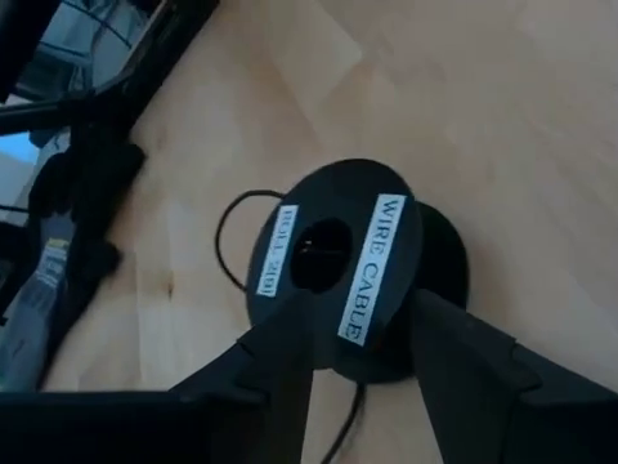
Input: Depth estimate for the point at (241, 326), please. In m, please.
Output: 0.198 m
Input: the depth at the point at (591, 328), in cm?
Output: 9.9 cm
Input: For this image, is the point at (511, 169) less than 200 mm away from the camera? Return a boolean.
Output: true
